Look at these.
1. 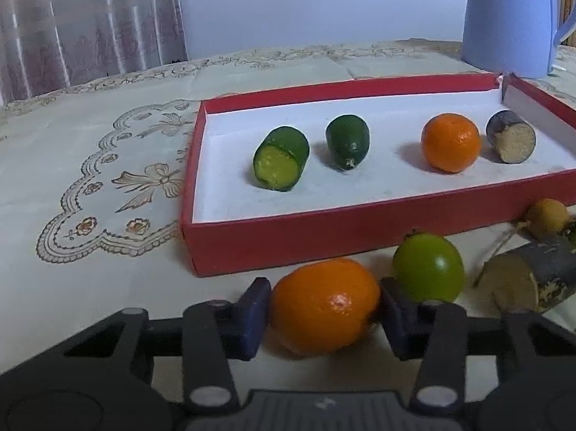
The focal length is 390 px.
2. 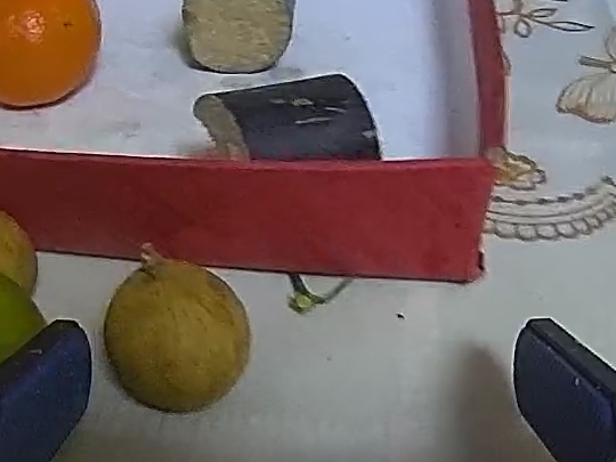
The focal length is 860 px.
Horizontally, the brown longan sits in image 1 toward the right.
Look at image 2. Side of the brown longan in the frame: left.
